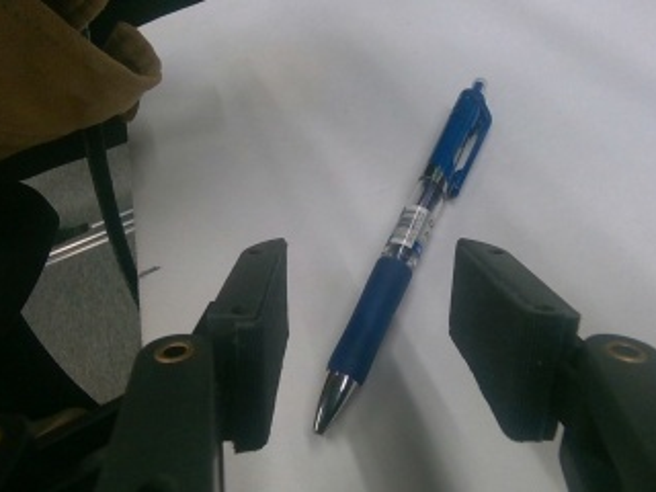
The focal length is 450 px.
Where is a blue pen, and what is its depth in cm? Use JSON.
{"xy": [468, 126], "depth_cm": 17.1}
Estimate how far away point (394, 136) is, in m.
0.187
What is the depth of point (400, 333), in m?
0.135
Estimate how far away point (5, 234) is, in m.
0.198
